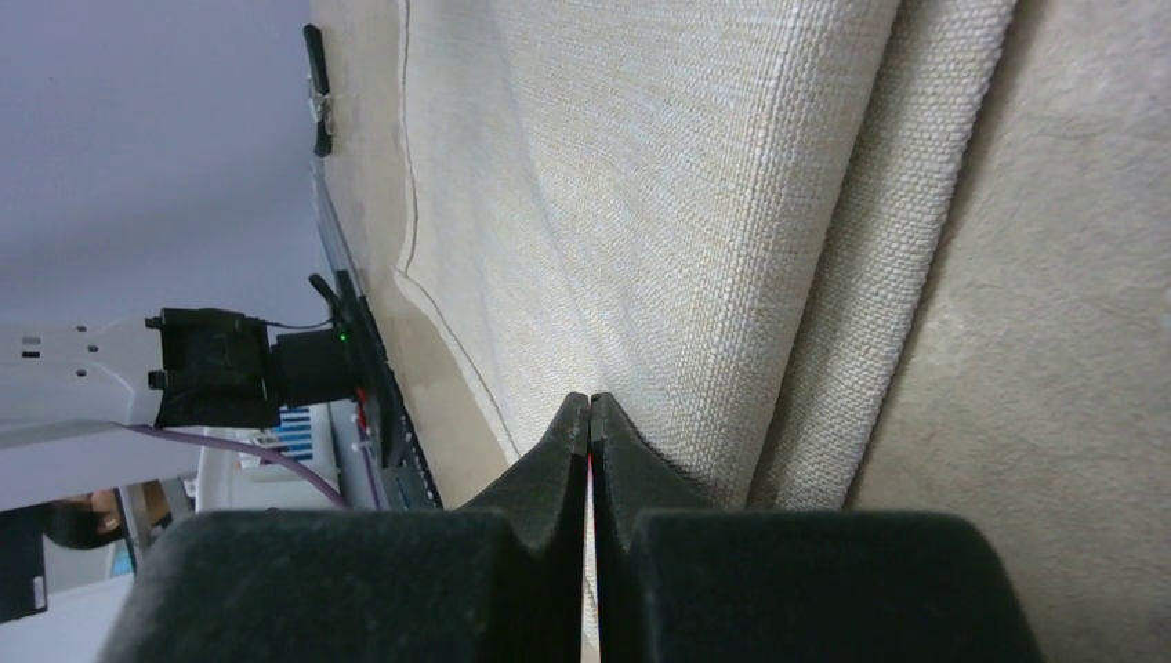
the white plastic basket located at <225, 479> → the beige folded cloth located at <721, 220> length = 847 millimetres
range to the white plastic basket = 755 millimetres
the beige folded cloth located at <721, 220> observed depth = 94 millimetres
